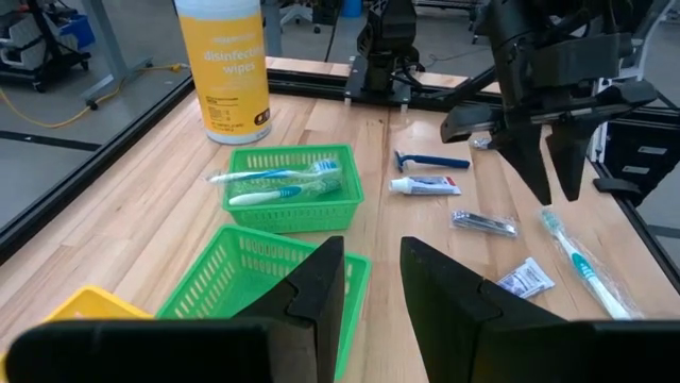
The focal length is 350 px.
Q: From the camera's view, if a tape measure were pulled out from the handle seen at 459,164 to reach the gripper, which way would it extend, left or right?
A: left
Q: If the robot turned its wrist camera as little as possible so that the handle seen at 459,164 just slipped out of view, would it turn right or left?
A: left
